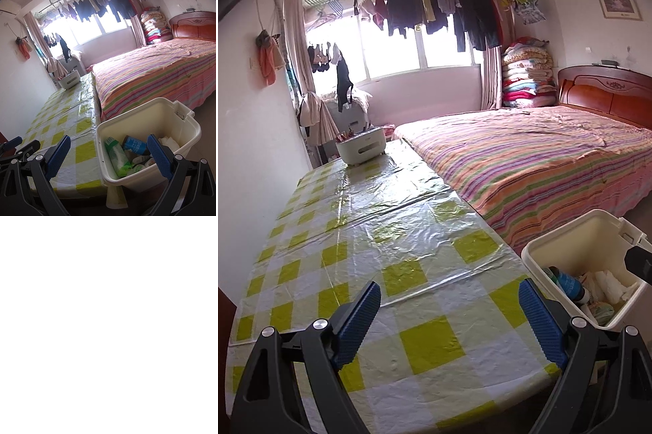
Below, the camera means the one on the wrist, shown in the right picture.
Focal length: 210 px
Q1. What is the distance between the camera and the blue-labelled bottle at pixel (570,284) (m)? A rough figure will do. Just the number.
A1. 0.27

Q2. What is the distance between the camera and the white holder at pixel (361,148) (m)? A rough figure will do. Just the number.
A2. 0.76

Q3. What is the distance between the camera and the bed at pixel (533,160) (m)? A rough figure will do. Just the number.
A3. 0.51

